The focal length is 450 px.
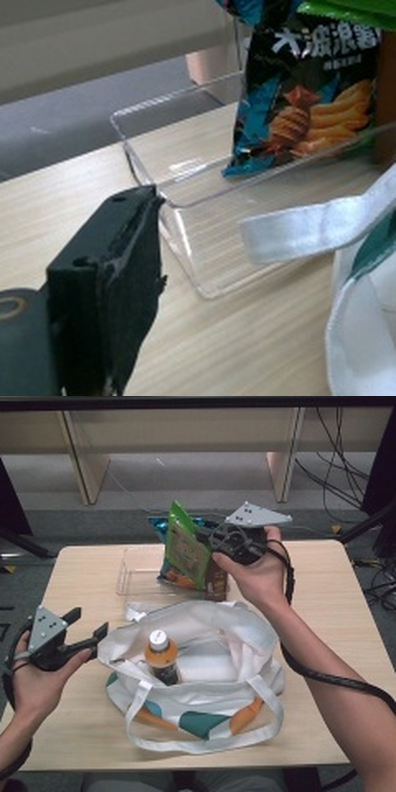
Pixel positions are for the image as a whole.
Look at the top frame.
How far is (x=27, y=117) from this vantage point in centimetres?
224.5

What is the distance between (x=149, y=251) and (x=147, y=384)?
0.670 feet

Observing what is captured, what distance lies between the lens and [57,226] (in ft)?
1.320

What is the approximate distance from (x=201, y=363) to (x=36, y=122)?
2108 millimetres

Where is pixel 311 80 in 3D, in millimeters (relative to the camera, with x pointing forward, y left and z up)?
(324, -84, 87)

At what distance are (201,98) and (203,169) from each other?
6.5cm

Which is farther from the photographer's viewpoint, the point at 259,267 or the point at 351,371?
the point at 259,267

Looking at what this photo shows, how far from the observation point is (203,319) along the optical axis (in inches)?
11.65

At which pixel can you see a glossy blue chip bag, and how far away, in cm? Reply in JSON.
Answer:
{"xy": [300, 90], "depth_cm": 33.1}

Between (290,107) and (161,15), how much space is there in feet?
4.441

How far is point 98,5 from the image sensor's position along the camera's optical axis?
1471mm

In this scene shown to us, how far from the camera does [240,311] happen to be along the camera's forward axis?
29.5 cm

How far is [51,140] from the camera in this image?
201.5 centimetres

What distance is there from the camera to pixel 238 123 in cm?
37.6

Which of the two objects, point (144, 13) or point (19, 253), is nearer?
point (19, 253)

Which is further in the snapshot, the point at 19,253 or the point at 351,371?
the point at 19,253

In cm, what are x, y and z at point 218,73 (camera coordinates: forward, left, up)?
(192.9, -8.8, 53.2)

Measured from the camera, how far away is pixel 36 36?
145.5 cm
